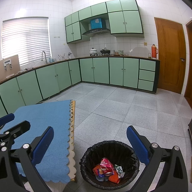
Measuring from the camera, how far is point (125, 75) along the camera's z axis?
2.01 m

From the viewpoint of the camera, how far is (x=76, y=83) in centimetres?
266.8

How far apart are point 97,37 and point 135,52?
1.26m

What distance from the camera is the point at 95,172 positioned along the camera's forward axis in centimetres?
44.9

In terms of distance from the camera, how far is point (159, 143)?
0.71 meters

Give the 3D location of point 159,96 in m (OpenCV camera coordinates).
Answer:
(1.427, -0.004, 1.677)

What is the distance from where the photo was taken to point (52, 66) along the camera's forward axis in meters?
1.79

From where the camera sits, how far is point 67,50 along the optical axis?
265.7 centimetres

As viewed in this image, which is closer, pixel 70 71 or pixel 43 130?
pixel 43 130

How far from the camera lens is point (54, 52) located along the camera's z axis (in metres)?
2.27

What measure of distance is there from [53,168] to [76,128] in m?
0.87

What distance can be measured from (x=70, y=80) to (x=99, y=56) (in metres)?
1.01

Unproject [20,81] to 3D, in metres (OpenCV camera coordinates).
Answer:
(-1.388, -0.288, 1.226)

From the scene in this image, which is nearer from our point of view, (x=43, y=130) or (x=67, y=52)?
(x=43, y=130)

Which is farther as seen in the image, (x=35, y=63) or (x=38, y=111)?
(x=35, y=63)

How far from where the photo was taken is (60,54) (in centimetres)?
248.3

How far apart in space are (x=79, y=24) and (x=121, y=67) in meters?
1.84

